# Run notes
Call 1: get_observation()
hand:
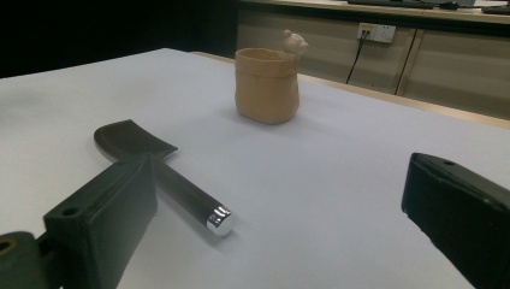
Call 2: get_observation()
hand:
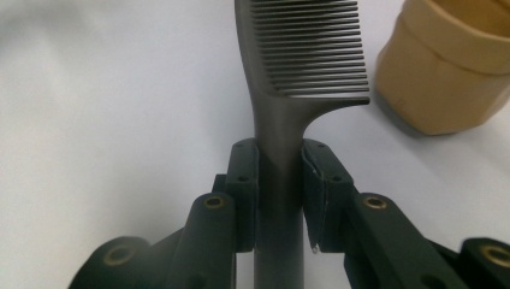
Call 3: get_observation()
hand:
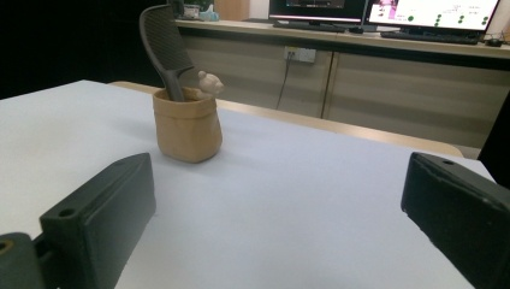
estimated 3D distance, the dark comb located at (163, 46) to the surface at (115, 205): 332 mm
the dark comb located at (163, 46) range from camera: 351 mm
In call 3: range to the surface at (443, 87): 1248 mm
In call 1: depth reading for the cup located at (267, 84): 302 mm
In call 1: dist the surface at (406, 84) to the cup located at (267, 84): 1311 mm
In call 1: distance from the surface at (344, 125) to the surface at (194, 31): 1259 mm
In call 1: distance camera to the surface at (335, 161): 262 mm
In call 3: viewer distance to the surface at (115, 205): 67 mm
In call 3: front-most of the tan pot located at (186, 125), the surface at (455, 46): the tan pot located at (186, 125)
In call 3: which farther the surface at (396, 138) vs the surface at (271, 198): the surface at (396, 138)
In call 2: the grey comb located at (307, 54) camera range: 84 mm
